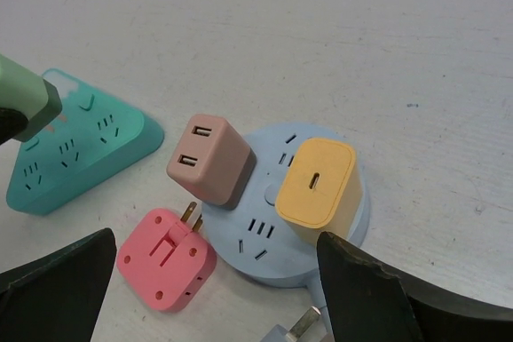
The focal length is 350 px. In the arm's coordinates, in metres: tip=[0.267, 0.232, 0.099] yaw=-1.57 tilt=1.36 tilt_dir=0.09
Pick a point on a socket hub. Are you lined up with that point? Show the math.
Socket hub: pixel (278, 259)
Spot straight below the gripper: (256, 270)
Gap right in the image ≈ 0.013 m
Gap up in the image ≈ 0.005 m
Image right, in the arm's axes = (cos(yaw), sin(yaw)) = (cos(-1.57), sin(-1.57)) = (0.001, -1.000)
Image up, in the arm's axes = (-sin(yaw), cos(yaw)) = (1.000, 0.001)
Move = gap right × image right + gap up × image up = 0.013 × (0.001, -1.000) + 0.005 × (1.000, 0.001) = (0.005, -0.013) m
Goal = tip + move = (0.267, 0.232) + (0.005, -0.013) = (0.272, 0.219) m
Distance to move = √(0.005² + (-0.013)²) = 0.014 m
Lined up (within 0.02 m)? 0.014 < 0.02, so yes
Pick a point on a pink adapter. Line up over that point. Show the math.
Pink adapter: pixel (165, 269)
Spot straight below the gripper: (256, 270)
Gap right in the image ≈ -0.069 m
Gap up in the image ≈ 0.010 m
Image right, in the arm's axes = (cos(yaw), sin(yaw)) = (cos(-1.57), sin(-1.57)) = (0.001, -1.000)
Image up, in the arm's axes = (-sin(yaw), cos(yaw)) = (1.000, 0.001)
Move = gap right × image right + gap up × image up = -0.069 × (0.001, -1.000) + 0.010 × (1.000, 0.001) = (0.010, 0.069) m
Goal = tip + move = (0.267, 0.232) + (0.010, 0.069) = (0.277, 0.301) m
Distance to move = √(0.010² + 0.069²) = 0.070 m
Lined up before the move (within 0.02 m)? 0.070 ≥ 0.02, so no
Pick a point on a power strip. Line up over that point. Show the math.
Power strip: pixel (79, 156)
Spot straight below the gripper: (256, 270)
Gap right in the image ≈ -0.150 m
Gap up in the image ≈ 0.109 m
Image right, in the arm's axes = (cos(yaw), sin(yaw)) = (cos(-1.57), sin(-1.57)) = (0.001, -1.000)
Image up, in the arm's axes = (-sin(yaw), cos(yaw)) = (1.000, 0.001)
Move = gap right × image right + gap up × image up = -0.150 × (0.001, -1.000) + 0.109 × (1.000, 0.001) = (0.109, 0.150) m
Goal = tip + move = (0.267, 0.232) + (0.109, 0.150) = (0.376, 0.382) m
Distance to move = √(0.109² + 0.150²) = 0.185 m
Lined up before the move (within 0.02 m)? 0.185 ≥ 0.02, so no
